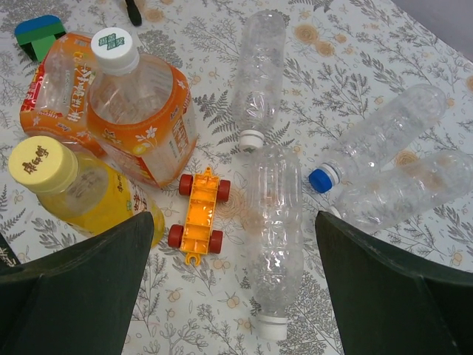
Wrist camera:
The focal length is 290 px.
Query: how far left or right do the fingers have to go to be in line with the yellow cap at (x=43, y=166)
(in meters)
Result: Roughly 0.102m left for the yellow cap at (x=43, y=166).
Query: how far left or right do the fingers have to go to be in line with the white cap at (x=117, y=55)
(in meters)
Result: Roughly 0.082m left for the white cap at (x=117, y=55).
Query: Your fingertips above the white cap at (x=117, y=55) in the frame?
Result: No.
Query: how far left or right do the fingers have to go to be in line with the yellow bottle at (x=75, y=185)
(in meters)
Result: Roughly 0.094m left for the yellow bottle at (x=75, y=185).
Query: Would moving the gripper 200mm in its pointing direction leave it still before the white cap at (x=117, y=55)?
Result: No
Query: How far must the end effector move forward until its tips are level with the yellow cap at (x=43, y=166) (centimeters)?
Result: Roughly 2.3cm.
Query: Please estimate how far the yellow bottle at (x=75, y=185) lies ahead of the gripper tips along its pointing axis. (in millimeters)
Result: Roughly 26mm ahead of the tips.
